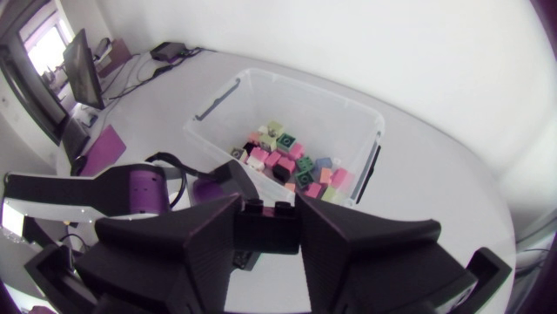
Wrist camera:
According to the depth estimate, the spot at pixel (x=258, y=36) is 63.6 centimeters from the camera.
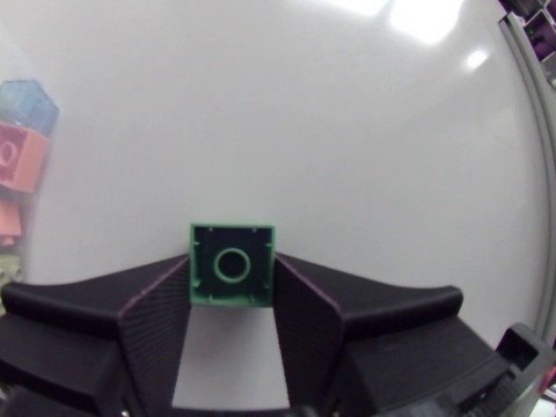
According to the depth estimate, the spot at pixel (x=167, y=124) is 11.6 centimeters from the camera.
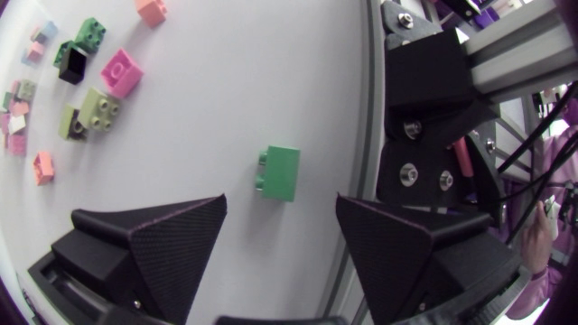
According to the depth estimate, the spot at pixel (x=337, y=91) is 15.6 centimeters from the camera.
